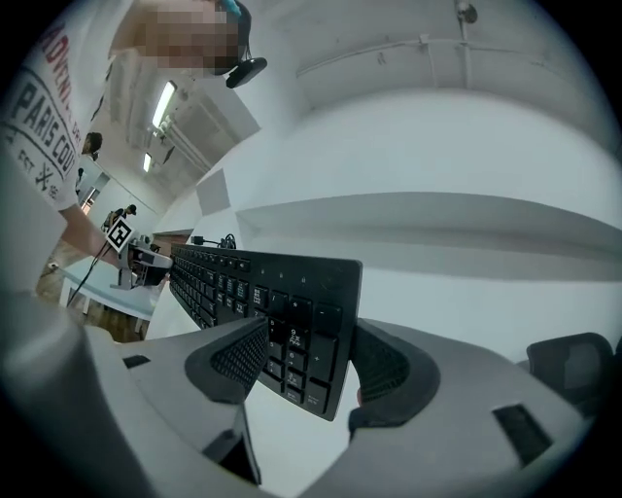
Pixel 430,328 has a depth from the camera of 0.28 m.
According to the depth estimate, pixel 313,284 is 0.10 m from the camera.
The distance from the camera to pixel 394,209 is 0.39 m.
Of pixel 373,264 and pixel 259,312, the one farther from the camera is pixel 373,264.
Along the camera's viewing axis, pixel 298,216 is 0.57 m out.
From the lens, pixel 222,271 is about 0.14 m away.
